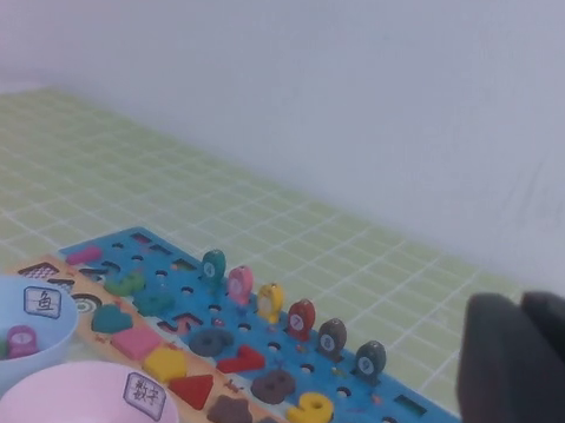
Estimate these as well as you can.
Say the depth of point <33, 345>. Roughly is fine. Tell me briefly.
The camera sees point <33, 345> at a depth of 56 centimeters.
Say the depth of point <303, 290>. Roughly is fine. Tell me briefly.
The camera sees point <303, 290> at a depth of 74 centimeters.
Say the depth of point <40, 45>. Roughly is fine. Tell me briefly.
The camera sees point <40, 45> at a depth of 119 centimeters.
